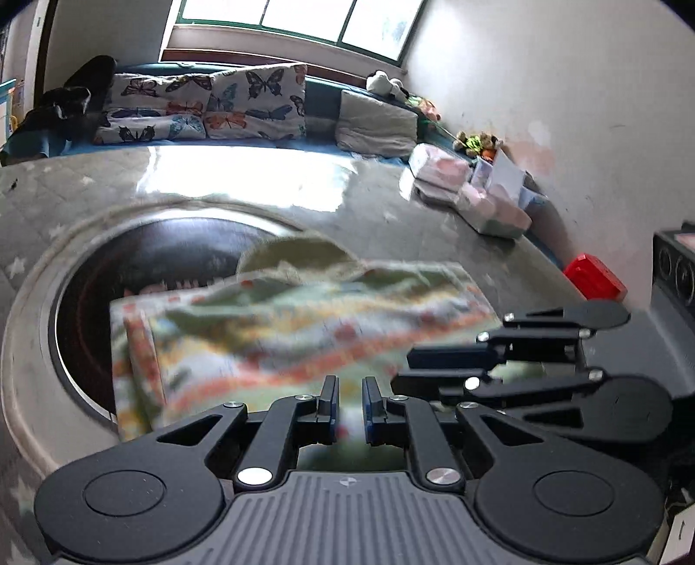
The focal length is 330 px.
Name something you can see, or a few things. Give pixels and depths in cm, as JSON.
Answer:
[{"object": "red box", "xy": [595, 278], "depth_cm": 116.3}, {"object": "small patterned garment", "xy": [295, 330], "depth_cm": 20.9}]

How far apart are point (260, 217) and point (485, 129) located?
2.24 m

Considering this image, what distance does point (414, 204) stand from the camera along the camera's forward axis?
0.49 m

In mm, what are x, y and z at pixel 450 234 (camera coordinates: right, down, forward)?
(149, -106, 455)

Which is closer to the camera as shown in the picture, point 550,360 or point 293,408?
point 293,408

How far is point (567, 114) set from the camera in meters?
1.36

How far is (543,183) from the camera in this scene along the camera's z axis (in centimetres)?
163.4

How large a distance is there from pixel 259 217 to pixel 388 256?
0.476 ft

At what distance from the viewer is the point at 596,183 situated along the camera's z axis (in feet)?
4.36

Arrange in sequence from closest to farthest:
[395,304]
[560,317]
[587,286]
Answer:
[560,317], [395,304], [587,286]

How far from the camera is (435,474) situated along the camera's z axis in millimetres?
61

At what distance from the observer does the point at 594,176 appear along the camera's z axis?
1325 mm

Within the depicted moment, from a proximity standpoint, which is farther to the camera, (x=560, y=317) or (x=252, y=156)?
(x=252, y=156)

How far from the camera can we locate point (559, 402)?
12.1cm

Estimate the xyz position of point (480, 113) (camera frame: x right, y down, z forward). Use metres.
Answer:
(0.954, -1.404, 1.921)

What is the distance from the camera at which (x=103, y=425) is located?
135 millimetres

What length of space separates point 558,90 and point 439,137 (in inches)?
38.60

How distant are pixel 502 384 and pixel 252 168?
1.388ft
